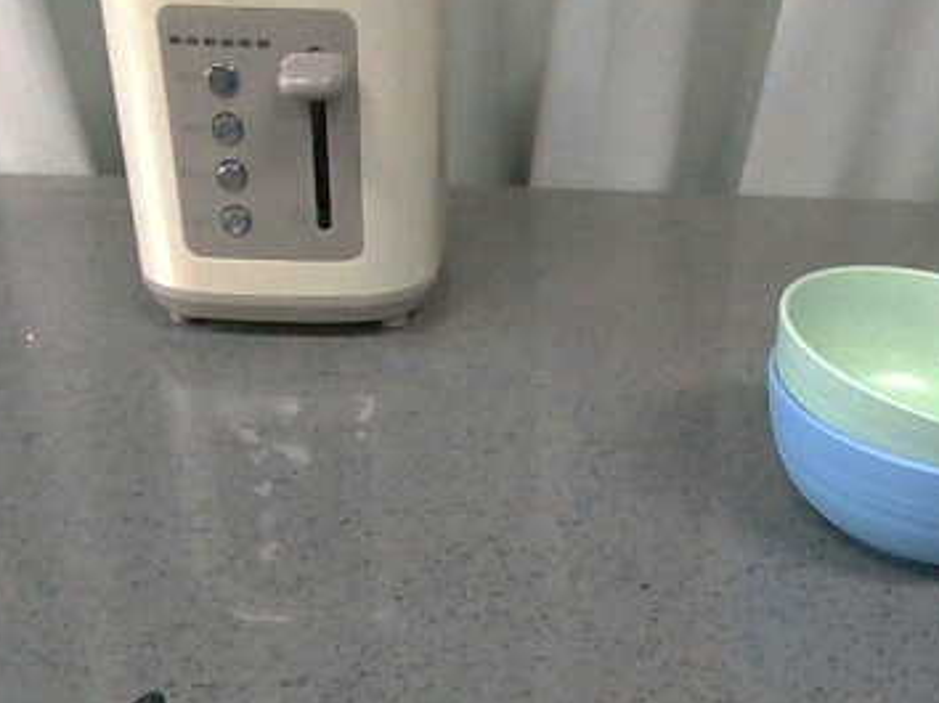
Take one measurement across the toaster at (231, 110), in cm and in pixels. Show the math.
Actual span ~ 14.6 cm
Endpoints: (118, 110), (441, 110)
Apparent span = 441 - 118 = 323 px
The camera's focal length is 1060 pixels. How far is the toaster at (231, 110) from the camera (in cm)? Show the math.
Distance = focal length * actual span / apparent span = 1060 * 14.6 / 323 = 47.9 cm
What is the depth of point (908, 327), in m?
0.440
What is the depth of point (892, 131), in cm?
76.7
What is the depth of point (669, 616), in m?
0.357
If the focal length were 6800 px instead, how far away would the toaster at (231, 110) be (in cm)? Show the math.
Distance = focal length * actual span / apparent span = 6800 * 14.6 / 323 = 307.4 cm
